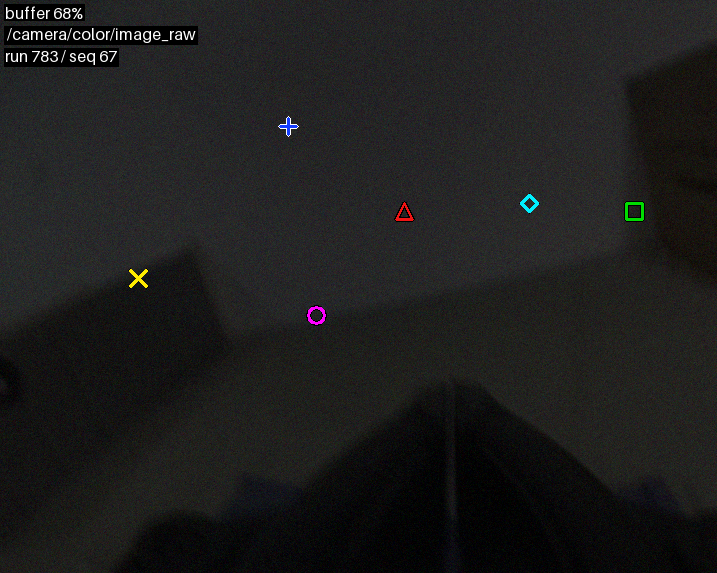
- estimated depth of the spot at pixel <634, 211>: 903 millimetres
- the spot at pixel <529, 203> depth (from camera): 995 millimetres
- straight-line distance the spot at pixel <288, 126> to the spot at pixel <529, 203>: 771 millimetres
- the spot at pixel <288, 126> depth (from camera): 1134 millimetres
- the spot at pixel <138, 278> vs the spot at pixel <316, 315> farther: the spot at pixel <316, 315>
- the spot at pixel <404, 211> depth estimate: 1114 millimetres
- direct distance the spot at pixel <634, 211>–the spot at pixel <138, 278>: 1503 millimetres
